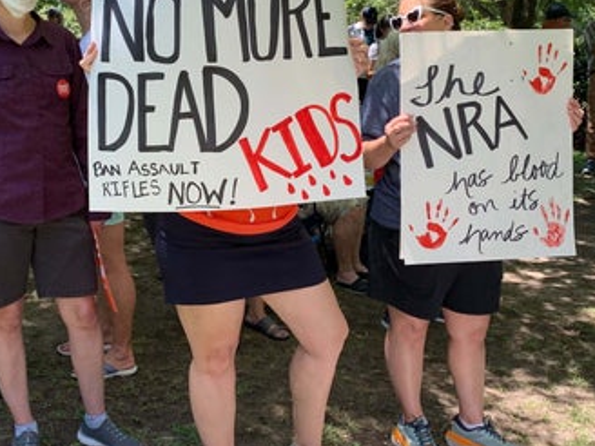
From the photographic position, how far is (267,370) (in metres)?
4.48

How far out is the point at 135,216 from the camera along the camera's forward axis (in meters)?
8.45

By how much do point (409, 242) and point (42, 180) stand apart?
4.12ft

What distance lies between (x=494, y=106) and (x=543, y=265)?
12.6 feet

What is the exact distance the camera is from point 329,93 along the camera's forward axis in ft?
9.21

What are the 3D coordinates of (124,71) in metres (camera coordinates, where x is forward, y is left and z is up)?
(2.72, 0.51, 0.44)

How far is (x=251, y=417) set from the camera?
394cm

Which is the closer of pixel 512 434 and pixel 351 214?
pixel 512 434

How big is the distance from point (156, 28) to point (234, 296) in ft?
2.70

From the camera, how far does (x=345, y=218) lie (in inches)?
227

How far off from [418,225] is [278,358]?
174 cm

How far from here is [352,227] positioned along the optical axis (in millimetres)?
5843

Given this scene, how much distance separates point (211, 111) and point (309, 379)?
3.10 ft

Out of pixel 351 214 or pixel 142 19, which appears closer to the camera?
pixel 142 19

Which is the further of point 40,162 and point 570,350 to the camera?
point 570,350

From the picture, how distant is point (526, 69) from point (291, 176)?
97 cm

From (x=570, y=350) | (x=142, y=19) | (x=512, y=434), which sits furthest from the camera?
(x=570, y=350)

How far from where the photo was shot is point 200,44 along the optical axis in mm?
2715

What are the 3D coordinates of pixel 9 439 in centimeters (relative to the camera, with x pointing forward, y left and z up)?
(363, 113, -85)

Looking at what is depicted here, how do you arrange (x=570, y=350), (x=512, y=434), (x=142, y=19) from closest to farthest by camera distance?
1. (x=142, y=19)
2. (x=512, y=434)
3. (x=570, y=350)

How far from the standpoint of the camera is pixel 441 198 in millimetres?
3133

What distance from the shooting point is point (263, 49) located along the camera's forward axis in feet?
9.02

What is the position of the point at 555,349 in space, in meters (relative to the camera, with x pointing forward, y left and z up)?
(5.01, -1.36, -0.66)
